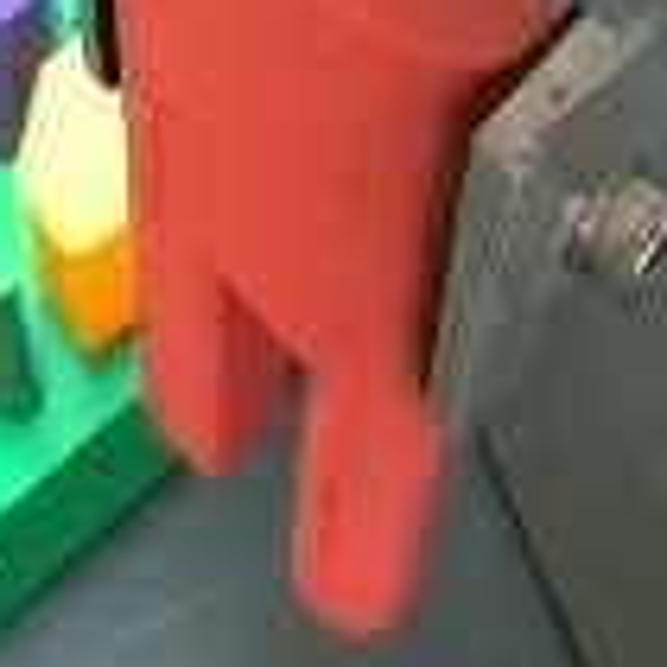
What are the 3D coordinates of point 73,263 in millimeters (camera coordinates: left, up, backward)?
(80, 16, -297)

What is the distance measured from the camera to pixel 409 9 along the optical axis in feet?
0.37

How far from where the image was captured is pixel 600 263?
4.42 inches

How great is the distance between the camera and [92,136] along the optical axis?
0.31 metres

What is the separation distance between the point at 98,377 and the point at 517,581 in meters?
0.16

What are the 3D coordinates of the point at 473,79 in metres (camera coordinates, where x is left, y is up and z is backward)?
(-0.015, 0.021, -0.110)

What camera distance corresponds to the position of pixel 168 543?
14.25 inches

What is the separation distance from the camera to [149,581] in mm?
355

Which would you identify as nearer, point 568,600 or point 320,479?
point 320,479

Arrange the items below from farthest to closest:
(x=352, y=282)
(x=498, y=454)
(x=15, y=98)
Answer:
(x=498, y=454) → (x=15, y=98) → (x=352, y=282)

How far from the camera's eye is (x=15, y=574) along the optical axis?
33.2 cm

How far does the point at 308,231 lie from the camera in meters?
0.14

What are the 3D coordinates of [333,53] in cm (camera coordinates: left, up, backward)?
(0.0, 2.4, -11.7)

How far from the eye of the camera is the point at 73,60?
326 millimetres

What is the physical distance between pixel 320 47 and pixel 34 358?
240mm

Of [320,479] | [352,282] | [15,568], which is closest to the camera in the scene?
[352,282]

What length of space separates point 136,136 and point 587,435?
242 millimetres

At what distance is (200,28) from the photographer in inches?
5.22

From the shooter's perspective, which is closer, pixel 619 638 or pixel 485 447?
pixel 619 638

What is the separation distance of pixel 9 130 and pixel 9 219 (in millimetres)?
26

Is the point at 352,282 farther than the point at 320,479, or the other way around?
the point at 320,479

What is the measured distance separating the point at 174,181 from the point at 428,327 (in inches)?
1.76
